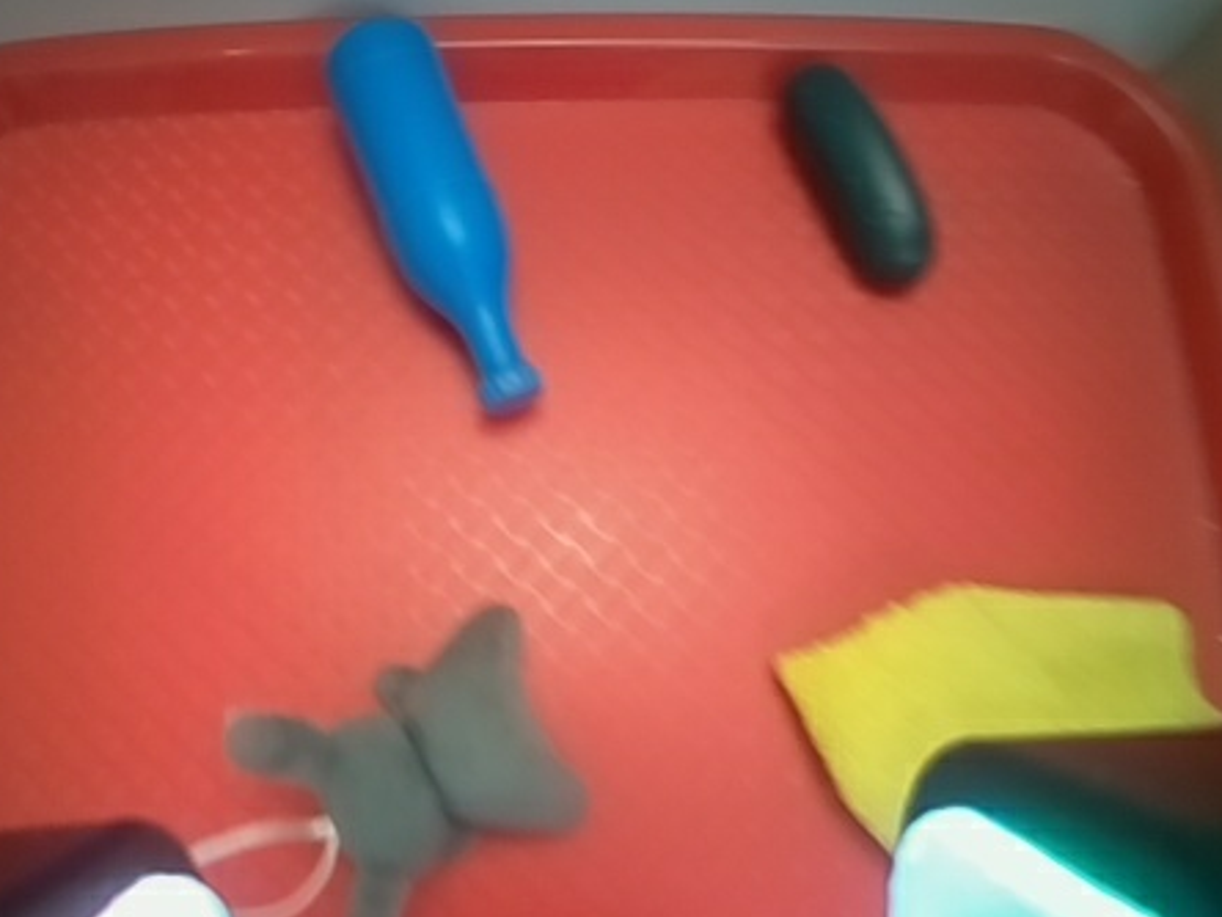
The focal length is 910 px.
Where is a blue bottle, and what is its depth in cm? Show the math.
Location: (427, 183)
Edge pixels: (387, 236), (493, 197)
Apparent size = sqrt((493 - 387)**2 + (236 - 197)**2) = 113 px
Actual size ~ 3.0 cm
Distance from the camera = focal length * actual size / apparent size = 910 * 3.0 / 113 = 24.2 cm
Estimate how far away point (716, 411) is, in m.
0.255
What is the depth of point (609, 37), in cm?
26.3
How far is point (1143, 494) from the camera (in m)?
0.260
